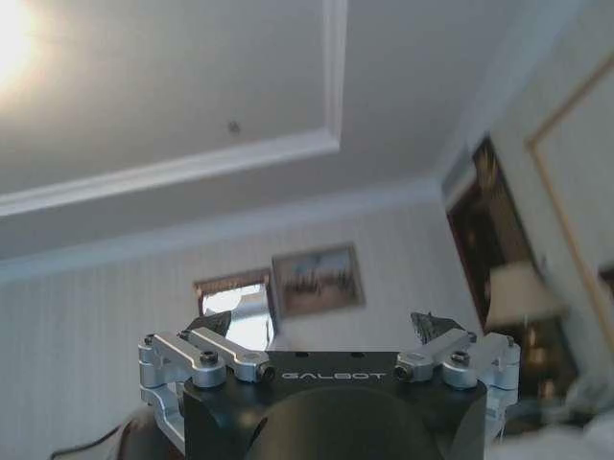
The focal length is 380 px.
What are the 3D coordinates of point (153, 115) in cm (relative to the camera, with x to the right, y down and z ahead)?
(-92.7, -73.0, 231.5)

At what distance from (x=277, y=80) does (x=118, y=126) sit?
1046 mm

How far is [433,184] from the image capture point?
3.76 metres

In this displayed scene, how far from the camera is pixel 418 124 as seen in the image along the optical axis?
2.77m

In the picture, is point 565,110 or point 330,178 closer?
point 565,110

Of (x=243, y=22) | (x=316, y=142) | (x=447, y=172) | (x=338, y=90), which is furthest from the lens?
(x=447, y=172)

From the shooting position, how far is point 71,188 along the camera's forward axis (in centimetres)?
287.1

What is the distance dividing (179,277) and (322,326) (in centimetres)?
146.8

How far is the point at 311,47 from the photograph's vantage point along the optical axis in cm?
203.7

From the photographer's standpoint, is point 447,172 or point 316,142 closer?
point 316,142

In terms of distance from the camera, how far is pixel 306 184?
11.133 ft

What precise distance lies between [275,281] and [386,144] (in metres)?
1.61

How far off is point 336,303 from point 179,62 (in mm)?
2390

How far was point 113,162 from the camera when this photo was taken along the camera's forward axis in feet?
8.89

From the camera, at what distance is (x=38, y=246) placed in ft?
11.78

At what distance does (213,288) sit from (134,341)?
34.05 inches

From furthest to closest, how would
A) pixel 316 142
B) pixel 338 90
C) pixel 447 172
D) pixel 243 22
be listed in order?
pixel 447 172
pixel 316 142
pixel 338 90
pixel 243 22

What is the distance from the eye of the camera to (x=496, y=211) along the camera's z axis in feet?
8.66

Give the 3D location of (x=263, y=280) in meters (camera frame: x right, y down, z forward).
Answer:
(-0.374, 0.450, 3.572)

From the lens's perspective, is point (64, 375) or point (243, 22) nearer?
point (243, 22)

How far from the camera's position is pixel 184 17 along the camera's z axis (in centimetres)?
171.7

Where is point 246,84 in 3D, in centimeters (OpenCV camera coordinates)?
(-33.6, -88.0, 221.9)

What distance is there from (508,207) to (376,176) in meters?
1.29
